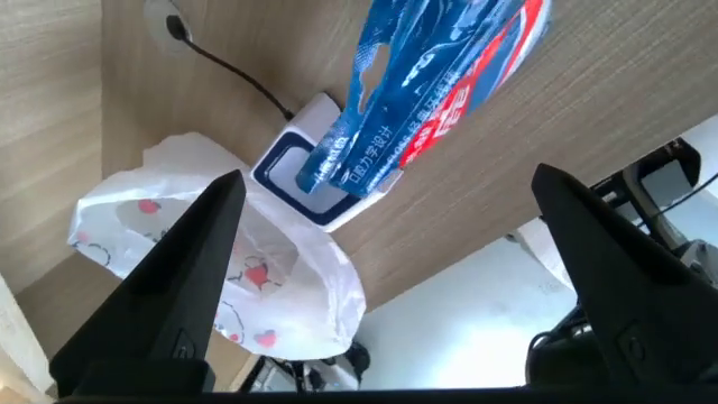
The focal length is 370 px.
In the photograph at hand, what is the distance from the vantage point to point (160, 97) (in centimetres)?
40.8

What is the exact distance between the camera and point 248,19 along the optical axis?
306mm

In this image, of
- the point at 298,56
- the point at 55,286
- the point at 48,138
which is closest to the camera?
the point at 298,56

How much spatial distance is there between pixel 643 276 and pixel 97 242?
47.8 centimetres

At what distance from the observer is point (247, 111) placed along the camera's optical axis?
1.197 ft

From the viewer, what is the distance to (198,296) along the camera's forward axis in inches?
3.43

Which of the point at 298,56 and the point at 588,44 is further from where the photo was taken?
the point at 298,56

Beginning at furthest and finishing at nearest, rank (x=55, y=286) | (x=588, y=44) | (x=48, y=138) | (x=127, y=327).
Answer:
(x=55, y=286) > (x=48, y=138) > (x=588, y=44) > (x=127, y=327)

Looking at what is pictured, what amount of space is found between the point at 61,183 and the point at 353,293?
0.414 m

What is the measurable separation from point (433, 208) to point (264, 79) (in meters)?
0.194

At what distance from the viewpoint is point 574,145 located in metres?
0.253

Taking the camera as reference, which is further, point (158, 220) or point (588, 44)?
point (158, 220)

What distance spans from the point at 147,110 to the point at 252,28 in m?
0.204

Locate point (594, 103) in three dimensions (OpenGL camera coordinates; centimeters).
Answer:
(15.2, 6.1, -23.4)

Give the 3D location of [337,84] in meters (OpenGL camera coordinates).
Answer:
(-0.016, 0.096, -0.309)

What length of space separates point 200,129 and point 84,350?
0.384 m

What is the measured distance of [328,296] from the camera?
1.415ft

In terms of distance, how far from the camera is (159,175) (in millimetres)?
421

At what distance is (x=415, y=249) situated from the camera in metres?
0.374

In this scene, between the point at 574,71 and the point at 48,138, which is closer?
the point at 574,71

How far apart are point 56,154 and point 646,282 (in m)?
0.558

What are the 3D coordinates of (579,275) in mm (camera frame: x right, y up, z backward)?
(61, -21, -100)

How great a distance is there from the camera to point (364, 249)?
1.340ft
